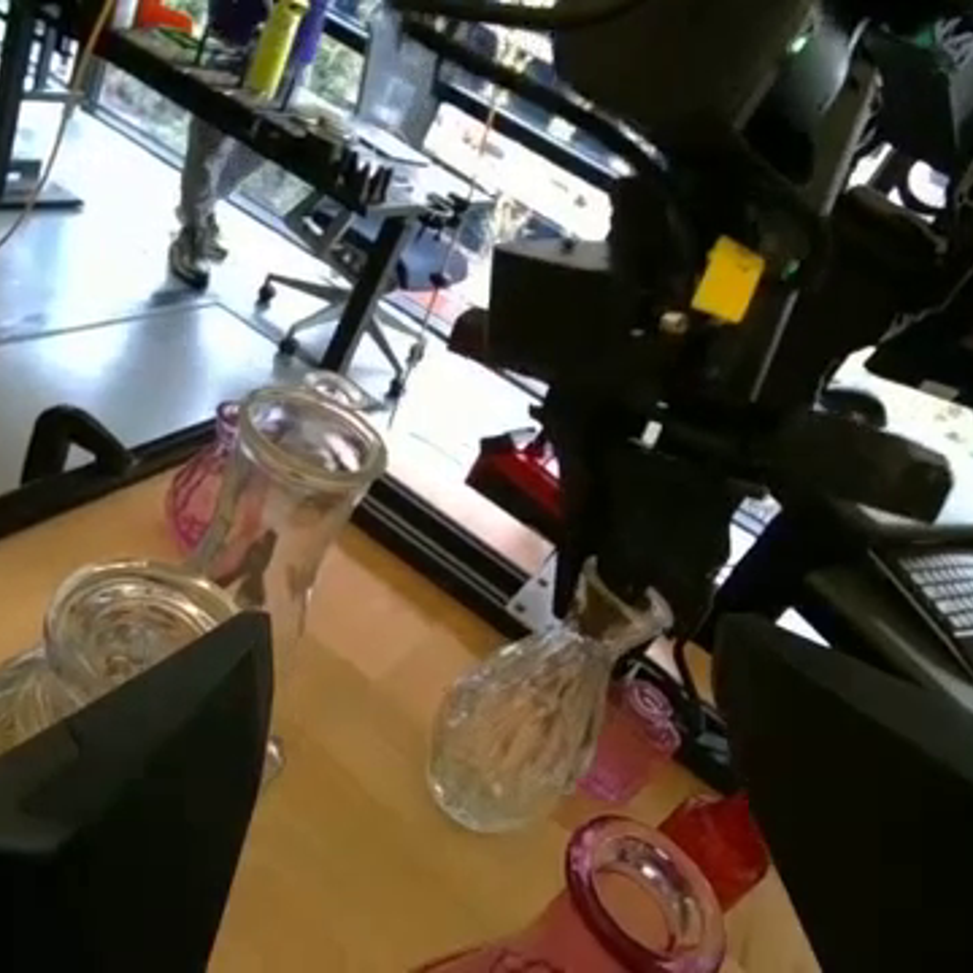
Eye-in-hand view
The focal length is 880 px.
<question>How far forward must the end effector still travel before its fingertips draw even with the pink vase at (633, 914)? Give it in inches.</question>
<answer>1.4 inches</answer>
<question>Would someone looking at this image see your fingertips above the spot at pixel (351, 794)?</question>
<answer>yes</answer>
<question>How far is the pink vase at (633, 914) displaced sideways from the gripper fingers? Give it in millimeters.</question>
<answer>33 millimeters right</answer>
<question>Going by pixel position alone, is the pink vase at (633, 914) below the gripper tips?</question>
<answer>yes</answer>
